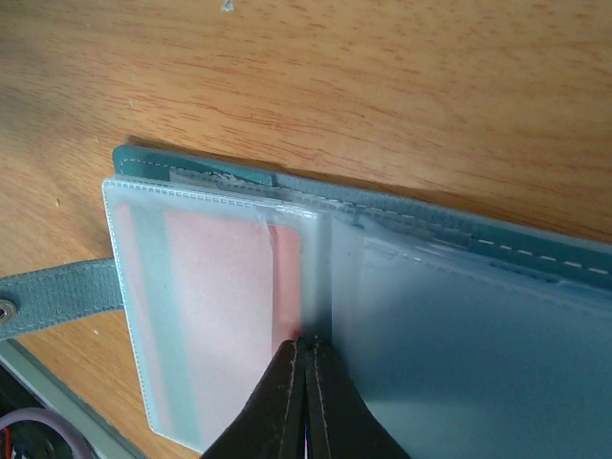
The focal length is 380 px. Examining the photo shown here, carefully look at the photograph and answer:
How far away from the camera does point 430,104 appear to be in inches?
2.53

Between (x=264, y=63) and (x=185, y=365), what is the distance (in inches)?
3.38

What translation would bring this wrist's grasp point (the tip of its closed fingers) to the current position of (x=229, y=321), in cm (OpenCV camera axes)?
(-2.0, -0.9, 0.1)

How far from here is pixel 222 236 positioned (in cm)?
8.8

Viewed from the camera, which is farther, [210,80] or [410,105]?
[210,80]

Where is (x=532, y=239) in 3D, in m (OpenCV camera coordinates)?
(0.037, 0.002, 0.060)

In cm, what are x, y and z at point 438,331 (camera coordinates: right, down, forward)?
(2.5, 1.9, 6.8)

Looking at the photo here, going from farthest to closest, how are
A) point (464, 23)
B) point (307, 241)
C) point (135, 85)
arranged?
1. point (135, 85)
2. point (307, 241)
3. point (464, 23)

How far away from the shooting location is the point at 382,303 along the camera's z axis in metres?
0.073

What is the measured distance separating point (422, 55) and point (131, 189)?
0.242 feet

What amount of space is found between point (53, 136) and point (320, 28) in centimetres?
11.3

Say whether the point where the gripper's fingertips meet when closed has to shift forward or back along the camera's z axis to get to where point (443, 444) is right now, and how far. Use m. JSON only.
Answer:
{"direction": "back", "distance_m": 0.018}

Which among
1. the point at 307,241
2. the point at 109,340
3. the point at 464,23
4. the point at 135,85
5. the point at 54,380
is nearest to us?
the point at 464,23

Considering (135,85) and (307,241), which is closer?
(307,241)

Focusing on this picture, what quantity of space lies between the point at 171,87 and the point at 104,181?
0.097ft

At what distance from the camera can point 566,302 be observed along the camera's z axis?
56 mm

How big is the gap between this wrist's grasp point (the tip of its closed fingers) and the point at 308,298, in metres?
0.021

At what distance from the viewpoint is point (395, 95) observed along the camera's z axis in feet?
0.219

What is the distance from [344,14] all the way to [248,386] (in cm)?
9.2

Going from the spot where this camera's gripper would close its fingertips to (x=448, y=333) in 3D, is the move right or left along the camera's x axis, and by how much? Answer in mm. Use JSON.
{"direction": "right", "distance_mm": 25}

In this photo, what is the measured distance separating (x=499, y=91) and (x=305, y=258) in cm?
4.7

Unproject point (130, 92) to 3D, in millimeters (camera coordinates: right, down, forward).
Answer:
(-48, -37, 104)

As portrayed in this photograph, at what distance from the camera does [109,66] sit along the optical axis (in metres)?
0.105

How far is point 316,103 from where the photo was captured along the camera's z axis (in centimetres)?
7.5

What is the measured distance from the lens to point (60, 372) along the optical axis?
217mm

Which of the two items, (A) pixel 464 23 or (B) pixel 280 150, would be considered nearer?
(A) pixel 464 23

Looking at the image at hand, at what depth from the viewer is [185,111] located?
3.74 inches
